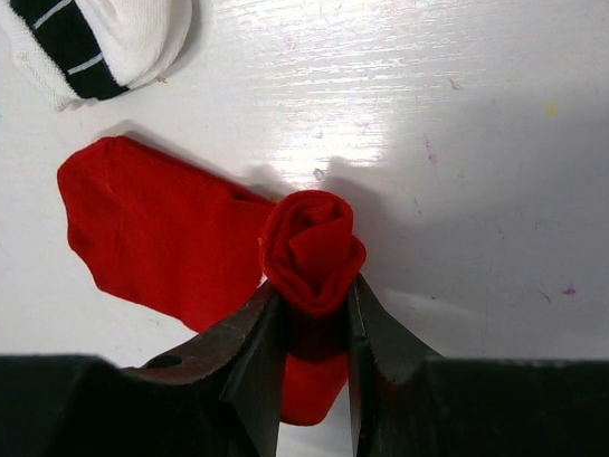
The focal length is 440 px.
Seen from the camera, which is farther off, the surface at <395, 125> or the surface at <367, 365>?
surface at <395, 125>
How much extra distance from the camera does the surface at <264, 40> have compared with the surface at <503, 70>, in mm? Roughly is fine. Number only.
26
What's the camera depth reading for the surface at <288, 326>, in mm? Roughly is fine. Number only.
135
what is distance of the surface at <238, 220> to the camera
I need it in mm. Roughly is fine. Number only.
158
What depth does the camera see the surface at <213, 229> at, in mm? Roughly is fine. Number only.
164
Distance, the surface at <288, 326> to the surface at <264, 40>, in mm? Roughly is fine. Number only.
85
